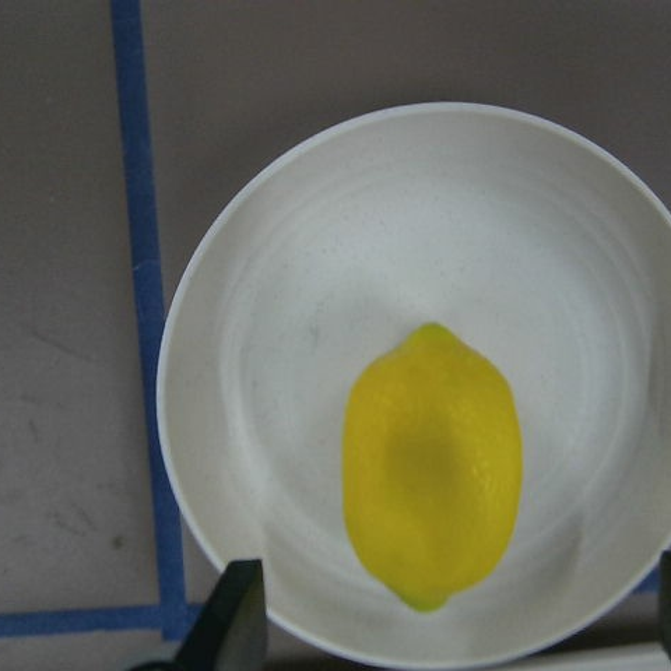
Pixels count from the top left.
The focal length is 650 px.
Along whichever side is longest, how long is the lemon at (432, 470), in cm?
Roughly 9.6 cm.
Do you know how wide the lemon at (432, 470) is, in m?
0.056 m wide.
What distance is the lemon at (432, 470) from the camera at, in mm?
189 mm from the camera.
